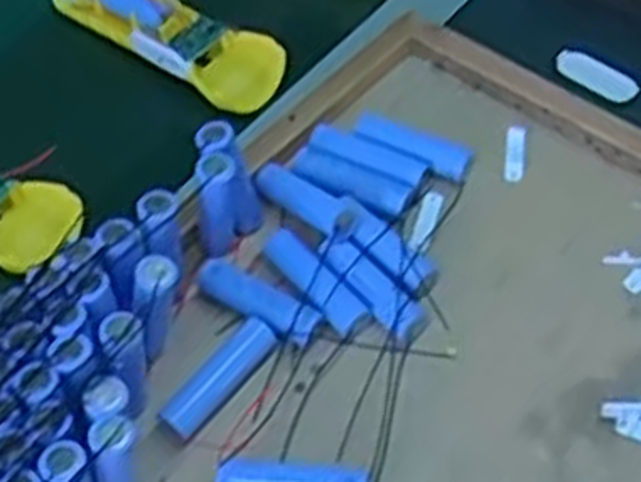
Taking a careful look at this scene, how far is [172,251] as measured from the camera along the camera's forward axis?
535mm

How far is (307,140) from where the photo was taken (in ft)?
1.972

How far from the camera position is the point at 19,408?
469 millimetres

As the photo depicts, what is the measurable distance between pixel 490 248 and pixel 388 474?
0.451 feet

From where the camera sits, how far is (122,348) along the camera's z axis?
0.485 meters

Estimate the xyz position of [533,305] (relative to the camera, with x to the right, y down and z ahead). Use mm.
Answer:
(106, 32, 569)

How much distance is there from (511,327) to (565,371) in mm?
35

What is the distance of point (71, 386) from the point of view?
1.569 feet

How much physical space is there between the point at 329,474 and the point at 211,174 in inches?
5.80

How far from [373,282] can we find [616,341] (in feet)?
0.390

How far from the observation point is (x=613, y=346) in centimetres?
54.2

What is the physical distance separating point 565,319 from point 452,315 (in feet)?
0.185

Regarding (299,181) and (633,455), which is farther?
(299,181)

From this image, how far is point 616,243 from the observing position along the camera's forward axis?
0.573m

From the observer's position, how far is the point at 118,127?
1.117 metres

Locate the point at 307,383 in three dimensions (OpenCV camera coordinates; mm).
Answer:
(-6, 67, 540)

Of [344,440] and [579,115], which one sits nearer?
[344,440]

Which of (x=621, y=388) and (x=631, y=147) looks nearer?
(x=621, y=388)

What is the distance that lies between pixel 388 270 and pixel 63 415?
0.572 ft

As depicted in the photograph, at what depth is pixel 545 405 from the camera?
0.528 m

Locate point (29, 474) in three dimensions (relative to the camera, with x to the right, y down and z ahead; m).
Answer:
(-0.112, 0.090, 0.450)
